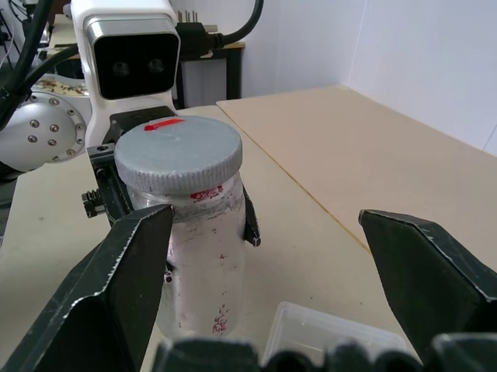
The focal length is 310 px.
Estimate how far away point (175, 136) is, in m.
0.130
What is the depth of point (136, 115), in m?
0.170
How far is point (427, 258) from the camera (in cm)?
7.0
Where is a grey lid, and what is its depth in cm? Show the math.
Pixel: (189, 156)
Endpoints: (116, 163), (241, 148)
Size in pixels = sqrt((241 - 116)^2 + (163 - 148)^2) = 126 px
True size: about 4.7 cm
Distance from the camera = focal length * true size / size in pixels = 310 * 4.7 / 126 = 11.6 cm
